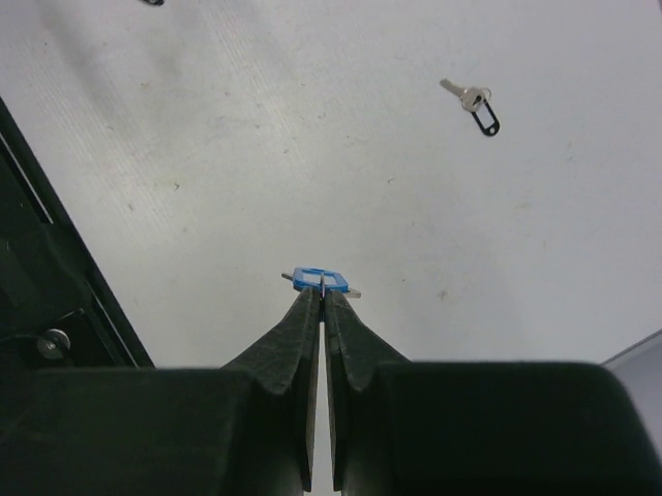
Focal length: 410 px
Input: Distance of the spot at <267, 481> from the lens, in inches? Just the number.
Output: 2.2
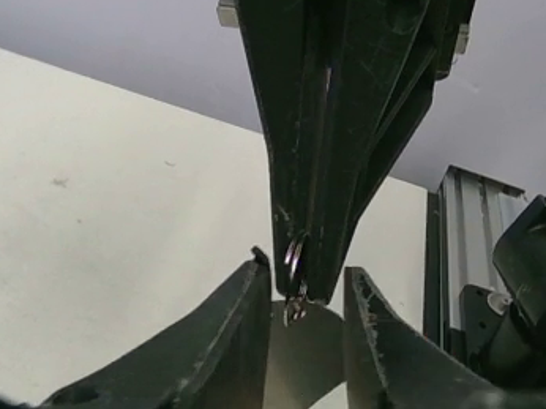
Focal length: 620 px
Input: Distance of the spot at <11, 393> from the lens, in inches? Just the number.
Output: 14.3
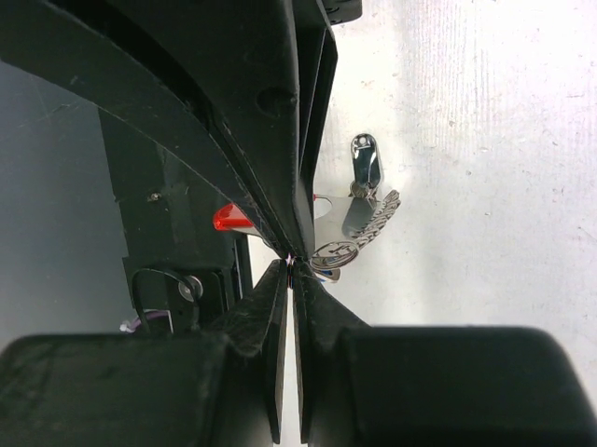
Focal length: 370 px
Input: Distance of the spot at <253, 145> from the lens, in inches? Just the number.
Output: 3.5
